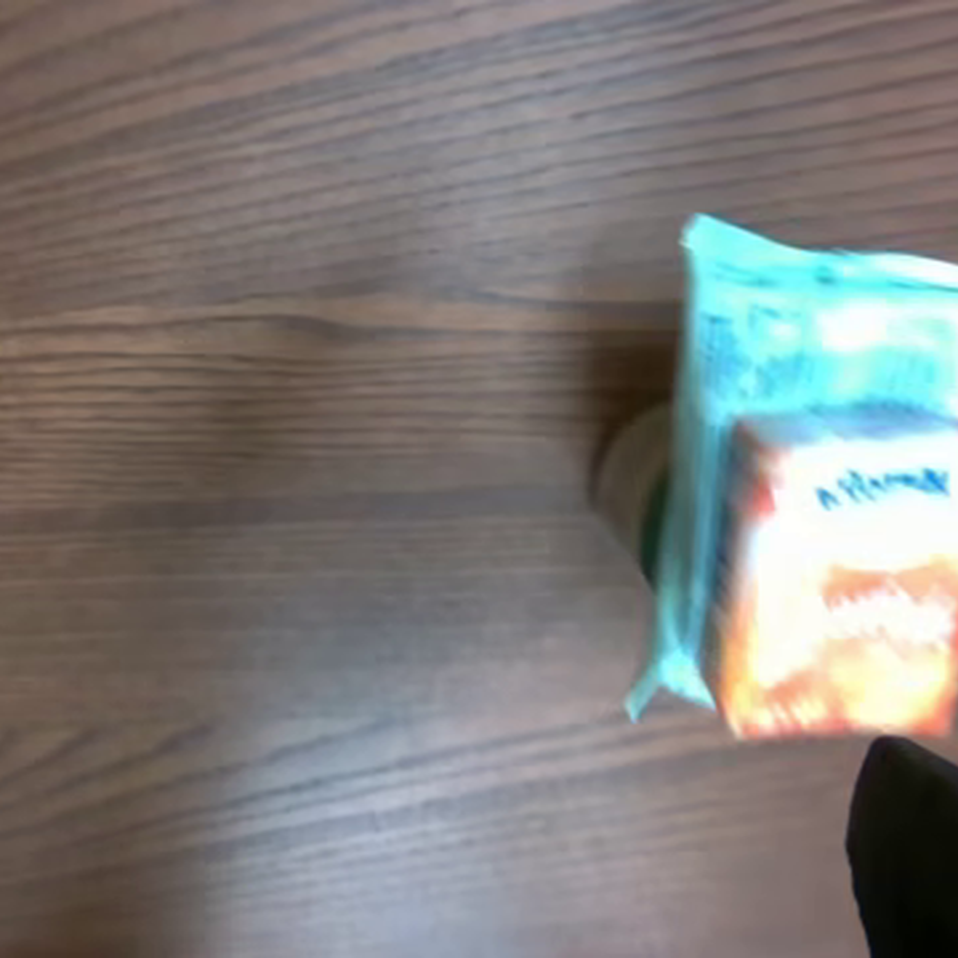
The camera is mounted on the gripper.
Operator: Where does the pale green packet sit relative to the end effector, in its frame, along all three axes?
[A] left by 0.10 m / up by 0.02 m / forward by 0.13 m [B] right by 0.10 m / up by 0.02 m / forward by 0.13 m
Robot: [B] right by 0.10 m / up by 0.02 m / forward by 0.13 m
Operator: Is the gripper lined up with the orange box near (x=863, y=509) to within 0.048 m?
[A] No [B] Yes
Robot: [A] No
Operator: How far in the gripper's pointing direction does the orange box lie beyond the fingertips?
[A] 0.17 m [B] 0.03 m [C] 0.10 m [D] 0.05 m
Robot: [C] 0.10 m
